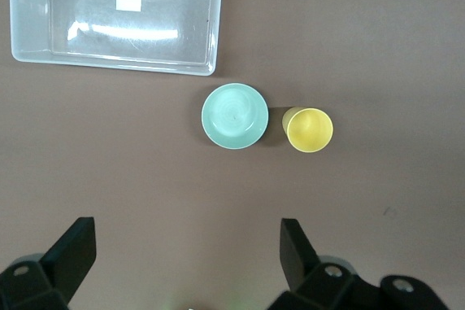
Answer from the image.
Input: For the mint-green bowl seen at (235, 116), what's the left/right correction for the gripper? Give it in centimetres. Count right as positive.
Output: 6.3
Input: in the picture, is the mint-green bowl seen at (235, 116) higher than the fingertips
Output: yes
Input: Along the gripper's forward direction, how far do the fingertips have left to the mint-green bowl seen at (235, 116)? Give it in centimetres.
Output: 44.4
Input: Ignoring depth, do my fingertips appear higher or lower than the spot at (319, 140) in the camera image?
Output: lower
